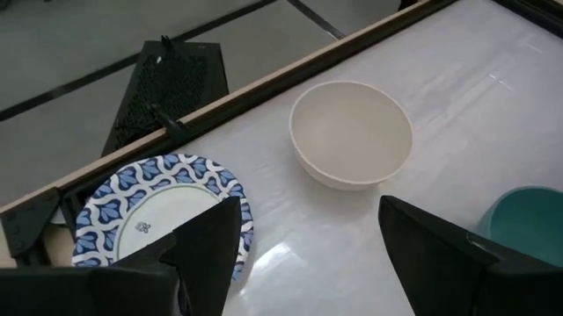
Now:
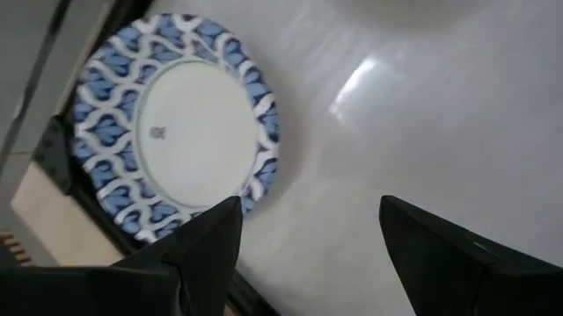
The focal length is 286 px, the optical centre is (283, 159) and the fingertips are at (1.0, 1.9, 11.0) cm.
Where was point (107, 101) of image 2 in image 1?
[124, 191]
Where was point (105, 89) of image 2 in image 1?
[128, 183]
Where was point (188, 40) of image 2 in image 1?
[208, 175]
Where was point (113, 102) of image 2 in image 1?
[127, 193]
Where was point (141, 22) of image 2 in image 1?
[184, 155]
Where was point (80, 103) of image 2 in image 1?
[106, 185]
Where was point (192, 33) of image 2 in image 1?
[214, 173]
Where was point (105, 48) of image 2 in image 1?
[150, 160]
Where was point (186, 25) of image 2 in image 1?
[213, 167]
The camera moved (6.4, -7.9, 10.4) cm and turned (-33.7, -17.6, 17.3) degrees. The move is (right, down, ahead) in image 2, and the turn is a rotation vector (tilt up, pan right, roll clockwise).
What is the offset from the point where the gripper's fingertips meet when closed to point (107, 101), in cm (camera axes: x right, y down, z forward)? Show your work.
Match in image 1: (124, 191)
Lens distortion: small
Corrected for the turn = (124, 191) rotated by (33.7, 17.6, -17.3) degrees = (209, 53)
Parallax in x = 209 − 107 = 102 px
Pixels from centre = 209 − 283 = -74 px
Depth = (focal length × move right − pixels from centre × move ahead) ÷ parallax = (286 × 6.4 − (-74) × 10.4) ÷ 102 = (1830.4 − (-769.6)) ÷ 102 = 2600 ÷ 102 = 25.5 cm
Right of the camera ≈ -15.9 cm
Down from the camera ≈ -5.3 cm
Offset = (right, down, depth) − fingertips = (-15.9, -5.3, 25.5) − (1.0, 1.9, 11.0) = (-16.9, -7.2, 14.5) cm
Between the fingers? no
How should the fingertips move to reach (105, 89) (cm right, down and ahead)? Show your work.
Match in image 1: (128, 183)
Lens distortion: small
Corrected for the turn = (128, 183) rotated by (33.7, 17.6, -17.3) degrees = (209, 44)
Parallax in x = 209 − 105 = 104 px
Pixels from centre = 209 − 283 = -74 px
Depth = (focal length × move right − pixels from centre × move ahead) ÷ parallax = (286 × 6.4 − (-74) × 10.4) ÷ 104 = (1830.4 − (-769.6)) ÷ 104 = 2600 ÷ 104 = 25.0 cm
Right of the camera ≈ -15.8 cm
Down from the camera ≈ -6.2 cm
Offset = (right, down, depth) − fingertips = (-15.8, -6.2, 25.0) − (1.0, 1.9, 11.0) = (-16.8, -8.1, 14.0) cm
Between the fingers? no
